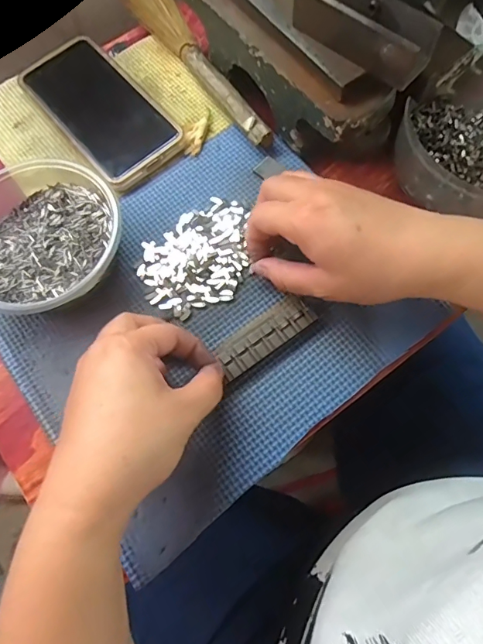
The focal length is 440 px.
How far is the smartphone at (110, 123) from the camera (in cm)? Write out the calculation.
Opposite edges: (52, 53), (157, 169)
Real size across the line of sight ≈ 13.3 cm
Size in the image = sqrt((157 - 52)^2 + (169 - 53)^2) = 156 px
Depth = focal length * real size / size in the image = 440 * 13.3 / 156 = 37.5 cm
